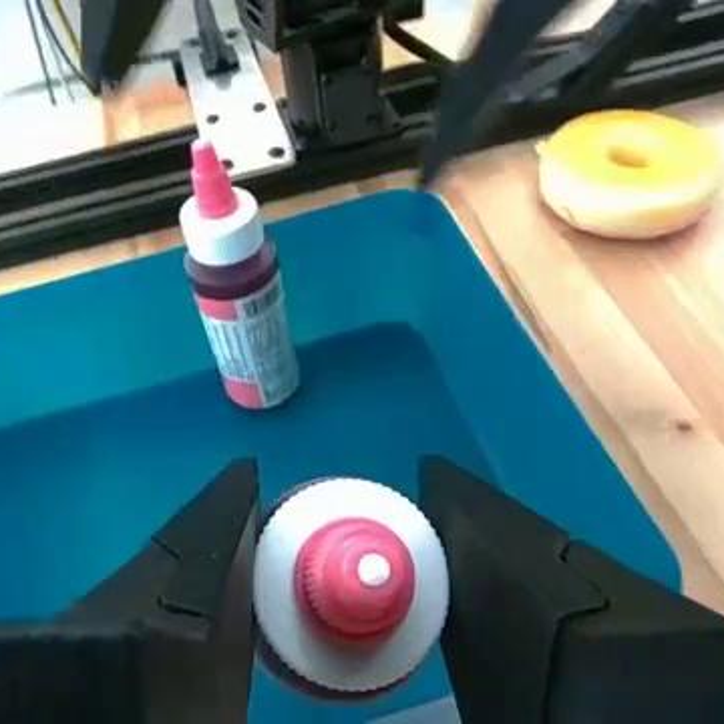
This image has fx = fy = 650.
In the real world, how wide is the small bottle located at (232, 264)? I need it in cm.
3.0
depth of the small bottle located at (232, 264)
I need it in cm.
22.7
